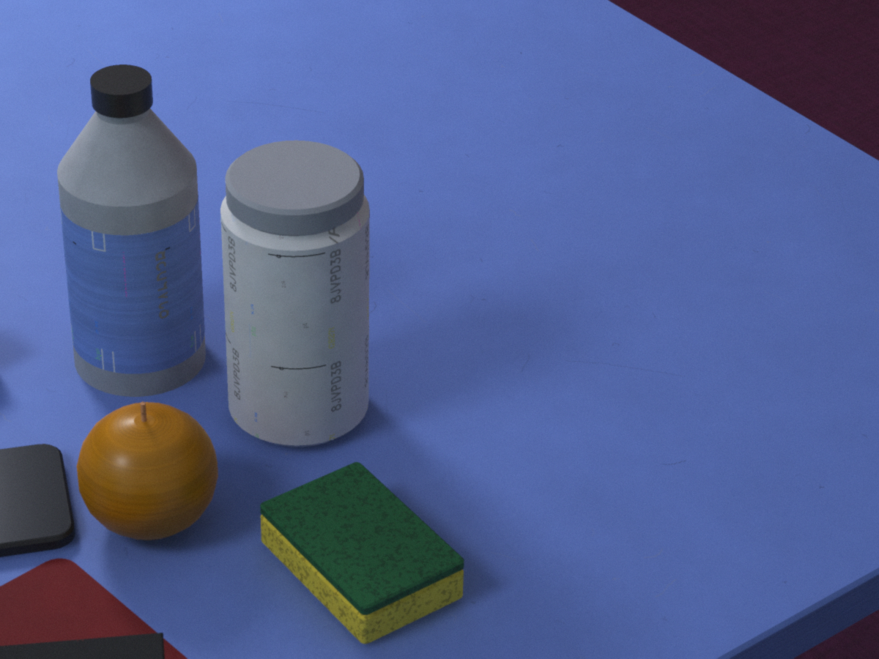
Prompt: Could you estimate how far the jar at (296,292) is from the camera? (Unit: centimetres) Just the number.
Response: 106.1

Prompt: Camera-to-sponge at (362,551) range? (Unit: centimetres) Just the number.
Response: 102.4

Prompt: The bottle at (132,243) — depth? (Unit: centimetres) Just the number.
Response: 109.9

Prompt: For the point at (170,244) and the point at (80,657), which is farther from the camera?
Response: point at (170,244)

